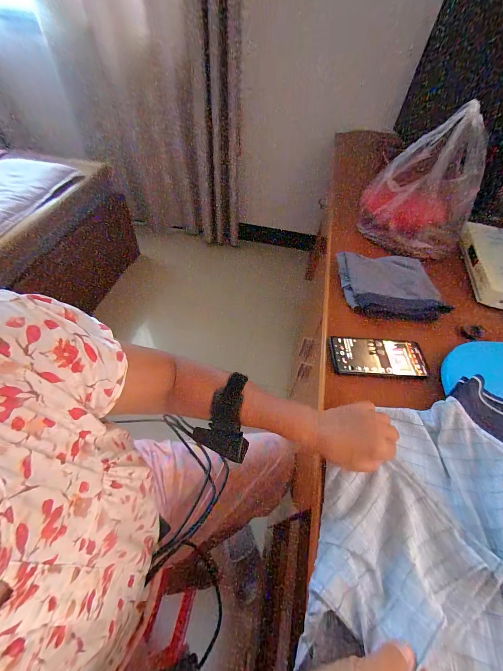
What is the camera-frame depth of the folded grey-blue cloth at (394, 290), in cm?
56.2
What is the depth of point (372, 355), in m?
0.461
